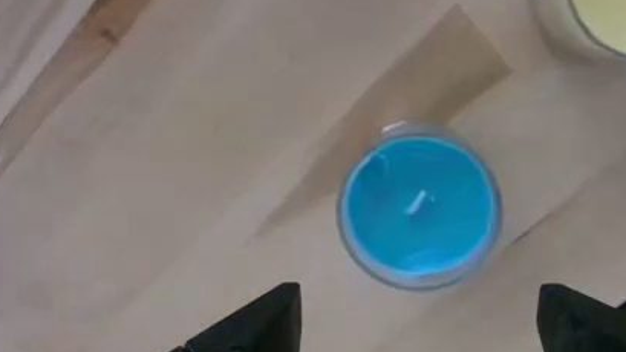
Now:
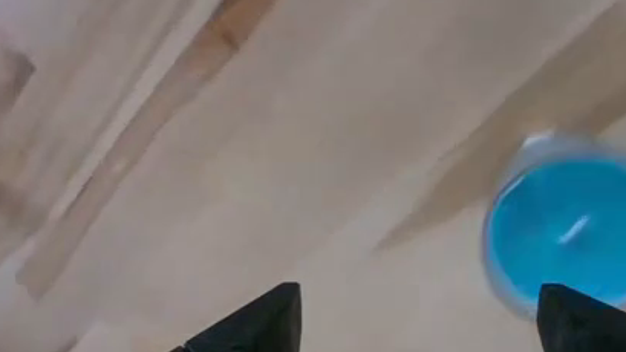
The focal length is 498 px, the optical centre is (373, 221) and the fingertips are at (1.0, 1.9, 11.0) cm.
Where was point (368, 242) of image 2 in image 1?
[244, 229]
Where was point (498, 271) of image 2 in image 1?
[355, 242]
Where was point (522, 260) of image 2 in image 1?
[377, 231]
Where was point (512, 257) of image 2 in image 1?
[368, 229]
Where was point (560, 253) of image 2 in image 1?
[408, 223]
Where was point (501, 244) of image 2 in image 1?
[357, 216]
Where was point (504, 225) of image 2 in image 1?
[359, 199]
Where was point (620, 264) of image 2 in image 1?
[453, 232]
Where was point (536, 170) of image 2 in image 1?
[384, 148]
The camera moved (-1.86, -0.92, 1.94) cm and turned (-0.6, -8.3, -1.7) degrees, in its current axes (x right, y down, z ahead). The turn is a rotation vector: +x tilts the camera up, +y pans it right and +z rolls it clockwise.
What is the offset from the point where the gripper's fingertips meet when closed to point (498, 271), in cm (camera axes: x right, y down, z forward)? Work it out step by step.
Match in image 1: (355, 242)
Lens distortion: small
Without the rotation = (355, 242) rotated by (0.6, 8.3, 1.7) degrees = (427, 237)
Disparity in x = 427 - 498 = -71 px
Pixels from centre = 427 - 373 = 54 px
Depth = (focal length * move right - pixels from centre * move ahead) / disparity = (498 * (-1.86) - 54 * 1.94) / (-71) = (-926.28 - 104.76) / (-71) = -1031.04 / (-71) = 14.5 cm
Right of the camera = (x - centre x) * depth / focal length = (498 - 373) * 14.5 / 498 = 3.6 cm
Down from the camera = (y - centre y) * depth / focal length = (271 - 221) * 14.5 / 498 = 1.5 cm
From the fingertips = (right, down, depth) - fingertips = (3.6, 1.5, 14.5) - (1.0, 1.9, 11.0) = (2.6, -0.4, 3.5) cm
If I closed now, would that point be between the fingertips? no
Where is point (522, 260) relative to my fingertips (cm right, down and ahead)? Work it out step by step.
Match in image 1: (377, 231)
Lens distortion: small
Without the rotation = (377, 231) rotated by (0.6, 8.3, 1.7) degrees = (449, 227)
Disparity in x = 449 - 522 = -73 px
Pixels from centre = 449 - 373 = 76 px
Depth = (focal length * move right - pixels from centre * move ahead) / disparity = (498 * (-1.86) - 76 * 1.94) / (-73) = (-926.28 - 147.44) / (-73) = -1073.72 / (-73) = 14.7 cm
Right of the camera = (x - centre x) * depth / focal length = (522 - 373) * 14.7 / 498 = 4.4 cm
Down from the camera = (y - centre y) * depth / focal length = (260 - 221) * 14.7 / 498 = 1.2 cm
From the fingertips = (right, down, depth) - fingertips = (4.4, 1.2, 14.7) - (1.0, 1.9, 11.0) = (3.4, -0.7, 3.7) cm
If I closed now, would that point be between the fingertips? no
